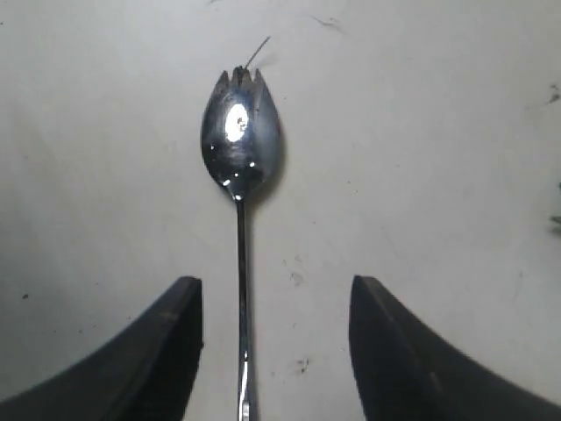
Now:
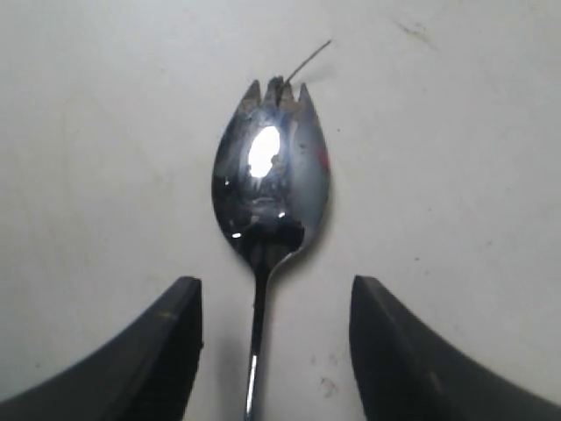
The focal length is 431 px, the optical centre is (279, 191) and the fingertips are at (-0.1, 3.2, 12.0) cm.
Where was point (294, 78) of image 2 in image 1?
[249, 65]
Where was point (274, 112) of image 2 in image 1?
[236, 89]
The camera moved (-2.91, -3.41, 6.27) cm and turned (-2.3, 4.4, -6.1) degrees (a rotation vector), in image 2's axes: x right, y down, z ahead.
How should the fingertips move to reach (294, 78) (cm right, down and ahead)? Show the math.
Match in image 1: (249, 65)
Lens distortion: small
Corrected for the turn = (249, 65) rotated by (2.3, -4.4, 6.1) degrees = (230, 41)
Shift in x = 230 - 294 = -64 px
Pixels from centre = 230 - 279 = -49 px
Depth = (focal length × move right - pixels from centre × move ahead) / shift = (431 × (-2.91) - (-49) × 6.27) / (-64) = (-1254.21 - (-307.23)) / (-64) = -946.98 / (-64) = 14.8 cm
Right of the camera = (x - centre x) × depth / focal length = (294 - 279) × 14.8 / 431 = 0.5 cm
Down from the camera = (y - centre y) × depth / focal length = (78 - 191) × 14.8 / 431 = -3.9 cm
From the fingertips = (right, down, depth) - fingertips = (0.5, -3.9, 14.8) - (-0.1, 3.2, 12.0) = (0.6, -7.1, 2.8) cm
Would closing now pinch that exact spot? no
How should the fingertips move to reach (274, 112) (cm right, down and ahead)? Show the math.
Match in image 1: (236, 89)
Lens distortion: small
Corrected for the turn = (236, 89) rotated by (2.3, -4.4, 6.1) degrees = (214, 64)
Shift in x = 214 - 274 = -60 px
Pixels from centre = 214 - 279 = -65 px
Depth = (focal length × move right - pixels from centre × move ahead) / shift = (431 × (-2.91) - (-65) × 6.27) / (-60) = (-1254.21 - (-407.55)) / (-60) = -846.66 / (-60) = 14.1 cm
Right of the camera = (x - centre x) × depth / focal length = (274 - 279) × 14.1 / 431 = -0.2 cm
Down from the camera = (y - centre y) × depth / focal length = (112 - 191) × 14.1 / 431 = -2.6 cm
From the fingertips = (right, down, depth) - fingertips = (-0.2, -2.6, 14.1) - (-0.1, 3.2, 12.0) = (-0.1, -5.8, 2.1) cm
Would closing now pinch that exact spot? no
